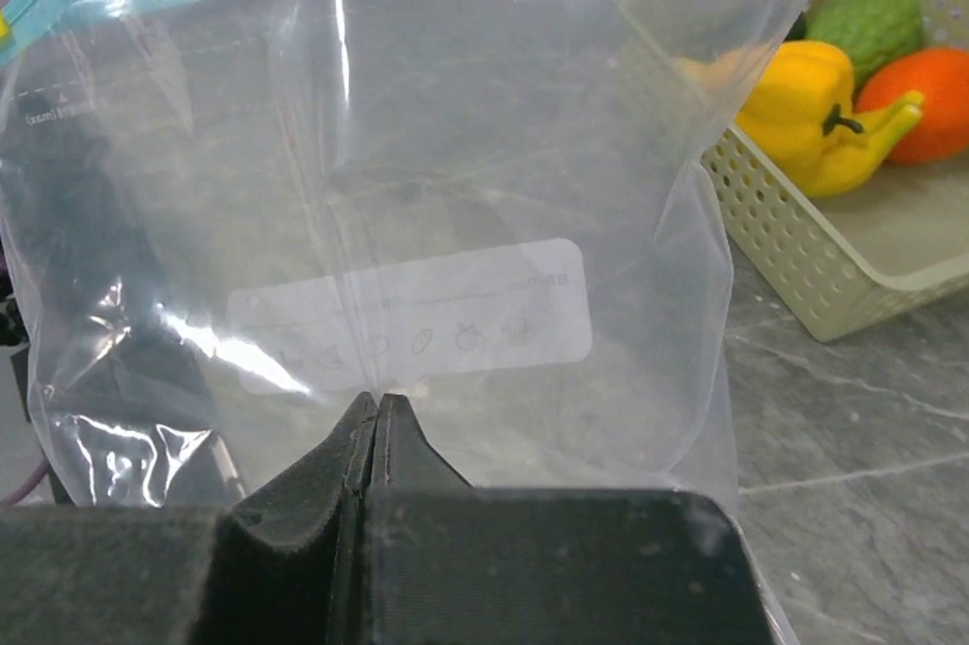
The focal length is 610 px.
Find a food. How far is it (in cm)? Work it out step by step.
Position in the image: (947, 73)
Opposite edges: (906, 58), (960, 152)
Apparent span = √((960 − 906)² + (152 − 58)²) = 108 px
True span ≈ 7.2 cm
Depth = focal length × true span / apparent span = 610 × 7.2 / 108 = 40.7 cm
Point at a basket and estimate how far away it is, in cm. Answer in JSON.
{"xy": [901, 217], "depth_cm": 42.4}
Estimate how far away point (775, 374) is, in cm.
38.5
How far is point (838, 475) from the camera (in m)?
0.352
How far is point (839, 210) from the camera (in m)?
0.433
